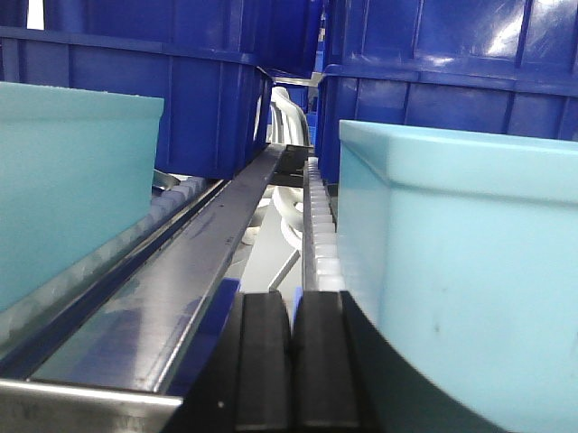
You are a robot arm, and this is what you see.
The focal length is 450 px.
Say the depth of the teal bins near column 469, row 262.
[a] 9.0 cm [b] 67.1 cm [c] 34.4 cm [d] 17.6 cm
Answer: [d] 17.6 cm
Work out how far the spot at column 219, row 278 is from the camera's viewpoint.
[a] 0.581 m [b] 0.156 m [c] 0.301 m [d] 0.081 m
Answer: [c] 0.301 m
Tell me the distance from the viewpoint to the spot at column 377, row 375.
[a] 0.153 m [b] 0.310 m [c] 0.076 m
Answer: [c] 0.076 m
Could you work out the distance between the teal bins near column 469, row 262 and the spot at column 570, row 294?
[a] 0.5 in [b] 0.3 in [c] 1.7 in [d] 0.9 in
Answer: [c] 1.7 in
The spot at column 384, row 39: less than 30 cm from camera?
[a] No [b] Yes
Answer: [a] No
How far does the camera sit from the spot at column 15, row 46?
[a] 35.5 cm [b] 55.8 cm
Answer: [b] 55.8 cm
